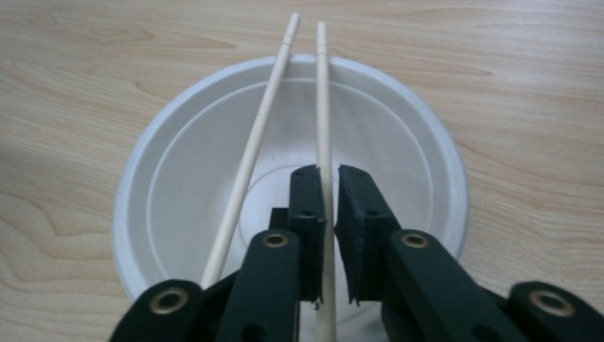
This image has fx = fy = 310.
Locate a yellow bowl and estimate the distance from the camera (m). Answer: I can't find the yellow bowl in this picture.
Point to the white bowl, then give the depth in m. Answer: 177,177, 0.140 metres
